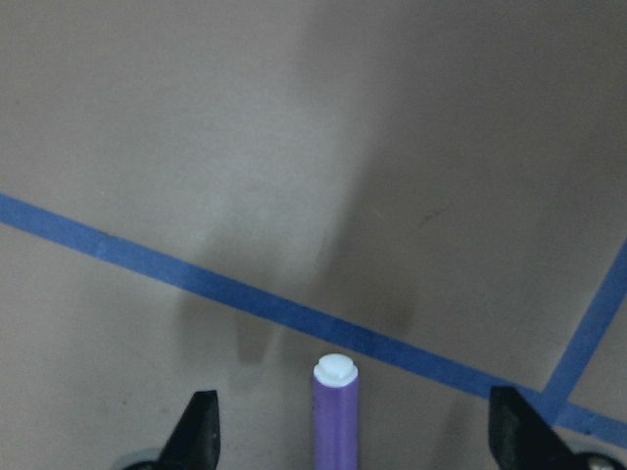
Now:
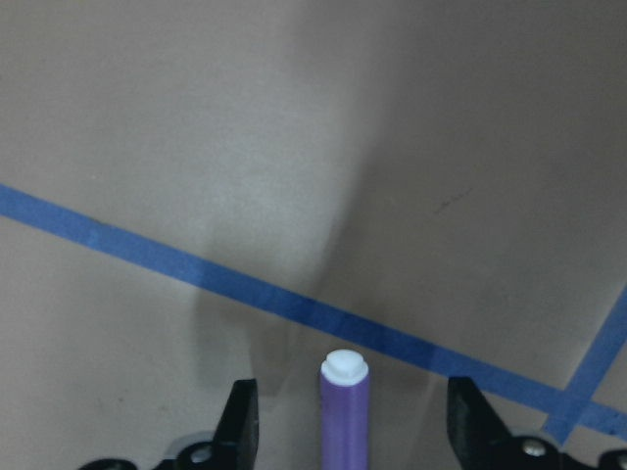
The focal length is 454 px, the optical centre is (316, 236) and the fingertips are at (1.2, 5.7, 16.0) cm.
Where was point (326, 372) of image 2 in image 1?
[319, 375]
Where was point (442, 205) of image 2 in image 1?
[425, 218]
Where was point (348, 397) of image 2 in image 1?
[339, 399]
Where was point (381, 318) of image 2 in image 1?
[369, 324]
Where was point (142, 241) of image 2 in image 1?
[147, 252]
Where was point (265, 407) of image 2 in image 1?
[259, 409]
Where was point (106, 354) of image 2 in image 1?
[111, 359]
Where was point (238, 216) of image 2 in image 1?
[236, 229]
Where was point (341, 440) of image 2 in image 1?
[332, 439]
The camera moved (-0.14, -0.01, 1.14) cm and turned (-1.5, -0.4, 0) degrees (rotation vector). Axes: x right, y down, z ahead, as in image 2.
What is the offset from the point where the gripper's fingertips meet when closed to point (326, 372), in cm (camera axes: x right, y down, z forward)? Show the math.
Match in image 1: (319, 375)
Lens distortion: small
Without the rotation = (319, 375) rotated by (1.5, 0.4, 0) degrees = (322, 362)
Parallax in y = 362 − 372 = -10 px
Pixels from centre = 362 − 236 = 126 px
Depth = (focal length × move down − pixels from centre × move ahead) ÷ parallax = (454 × (-0.01) − 126 × 1.14) ÷ (-10) = (-4.54 − 143.64) ÷ (-10) = -148.18 ÷ (-10) = 14.8 cm
Right of the camera = (x − centre x) × depth ÷ focal length = (326 − 316) × 14.8 ÷ 454 = 0.3 cm
Down from the camera = (y − centre y) × depth ÷ focal length = (372 − 236) × 14.8 ÷ 454 = 4.4 cm
From the fingertips = (right, down, depth) − fingertips = (0.3, 4.4, 14.8) − (1.2, 5.7, 16.0) = (-0.9, -1.3, -1.2) cm
Is that point where the fingertips would close? maybe
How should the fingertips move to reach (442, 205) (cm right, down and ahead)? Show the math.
Match in image 1: (425, 218)
Lens distortion: small
Without the rotation = (425, 218) rotated by (1.5, 0.4, 0) degrees = (429, 206)
Parallax in x = 429 − 442 = -13 px
Pixels from centre = 429 − 316 = 113 px
Depth = (focal length × move right − pixels from centre × move ahead) ÷ parallax = (454 × (-0.14) − 113 × 1.14) ÷ (-13) = (-63.56 − 128.82) ÷ (-13) = -192.38 ÷ (-13) = 14.8 cm
Right of the camera = (x − centre x) × depth ÷ focal length = (442 − 316) × 14.8 ÷ 454 = 4.1 cm
Down from the camera = (y − centre y) × depth ÷ focal length = (205 − 236) × 14.8 ÷ 454 = -1.0 cm
From the fingertips = (right, down, depth) − fingertips = (4.1, -1.0, 14.8) − (1.2, 5.7, 16.0) = (2.9, -6.7, -1.2) cm
Is that point where the fingertips would close? no
